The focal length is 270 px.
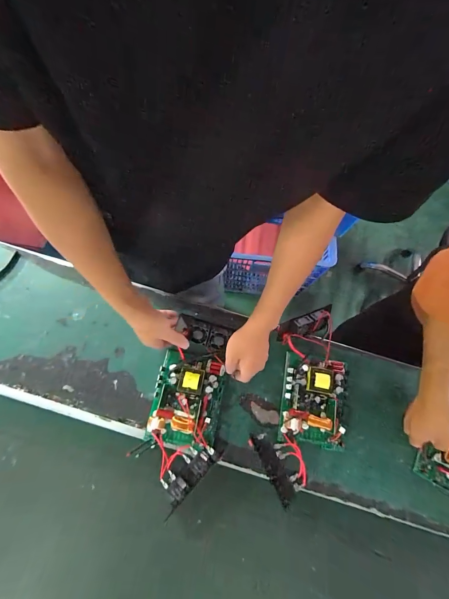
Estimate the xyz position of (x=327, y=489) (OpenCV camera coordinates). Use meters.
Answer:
(0.184, 0.338, 0.485)

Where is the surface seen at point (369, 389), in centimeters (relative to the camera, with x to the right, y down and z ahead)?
(29.5, 18.4, 55.4)

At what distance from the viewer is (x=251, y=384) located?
536 millimetres

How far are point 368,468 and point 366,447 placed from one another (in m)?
0.035

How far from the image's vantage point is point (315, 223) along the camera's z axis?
1.204 feet

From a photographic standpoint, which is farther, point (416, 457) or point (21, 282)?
point (21, 282)

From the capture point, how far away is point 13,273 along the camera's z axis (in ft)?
1.891

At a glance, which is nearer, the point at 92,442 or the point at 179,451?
the point at 179,451

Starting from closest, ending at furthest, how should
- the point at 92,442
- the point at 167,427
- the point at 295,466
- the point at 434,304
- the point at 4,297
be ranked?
the point at 434,304 < the point at 295,466 < the point at 167,427 < the point at 4,297 < the point at 92,442

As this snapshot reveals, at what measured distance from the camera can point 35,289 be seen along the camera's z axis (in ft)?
1.890

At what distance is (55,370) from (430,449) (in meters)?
0.720

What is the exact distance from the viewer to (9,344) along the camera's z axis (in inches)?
21.27

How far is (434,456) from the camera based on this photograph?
0.493m

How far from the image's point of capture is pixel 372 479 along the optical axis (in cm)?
48.5

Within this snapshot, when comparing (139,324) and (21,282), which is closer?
(139,324)

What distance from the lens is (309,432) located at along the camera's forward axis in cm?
51.3

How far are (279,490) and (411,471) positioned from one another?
0.836 ft

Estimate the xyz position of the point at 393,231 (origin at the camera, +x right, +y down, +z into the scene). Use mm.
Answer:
(845, -338, 1359)

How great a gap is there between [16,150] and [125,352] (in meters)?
0.374

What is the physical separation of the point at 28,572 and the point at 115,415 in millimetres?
596

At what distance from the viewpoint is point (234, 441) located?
50.0 cm

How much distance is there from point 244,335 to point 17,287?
1.599 feet

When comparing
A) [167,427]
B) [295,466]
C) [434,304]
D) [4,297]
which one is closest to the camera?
[434,304]
